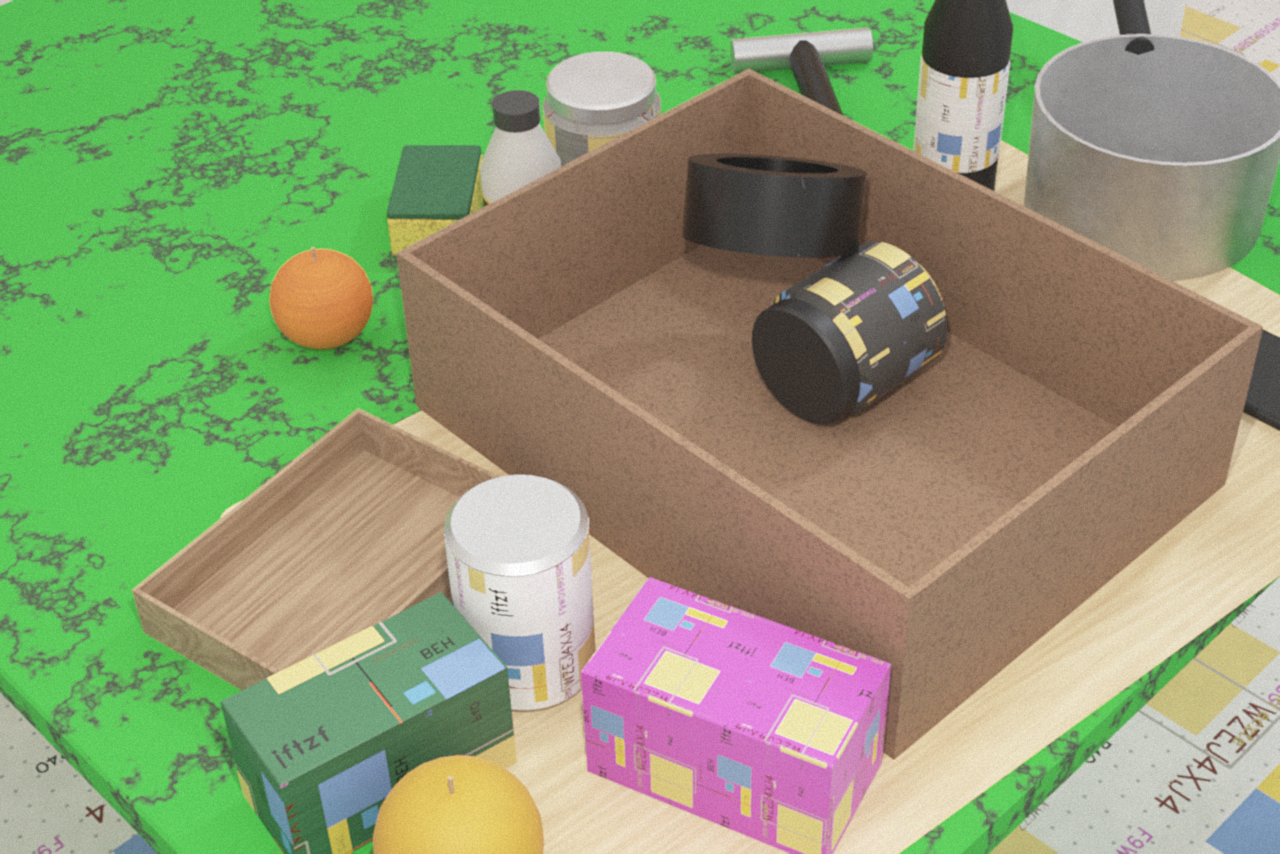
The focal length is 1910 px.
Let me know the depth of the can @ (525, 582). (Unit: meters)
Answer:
1.0 m, roughly.
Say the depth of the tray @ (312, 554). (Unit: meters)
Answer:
The tray @ (312, 554) sits about 1.1 m away.
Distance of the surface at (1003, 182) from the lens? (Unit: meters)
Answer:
Around 1.4 m.
